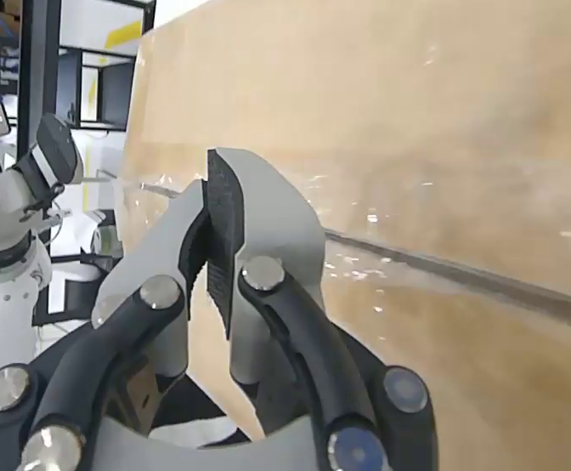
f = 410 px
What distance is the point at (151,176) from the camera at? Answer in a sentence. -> The point at (151,176) sits about 288 mm away.
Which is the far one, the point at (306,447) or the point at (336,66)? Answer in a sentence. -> The point at (336,66) is further.
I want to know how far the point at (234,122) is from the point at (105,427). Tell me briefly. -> About 164 mm.
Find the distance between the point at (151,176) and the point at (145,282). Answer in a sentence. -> It comes to 218 mm.
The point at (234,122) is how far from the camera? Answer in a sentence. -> The camera is 208 mm from the point at (234,122).
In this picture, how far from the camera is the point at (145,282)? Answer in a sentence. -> I'd estimate 87 mm.
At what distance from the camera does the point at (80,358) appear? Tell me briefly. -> Somewhere near 71 mm.
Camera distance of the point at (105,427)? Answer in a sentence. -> It's roughly 69 mm from the lens.
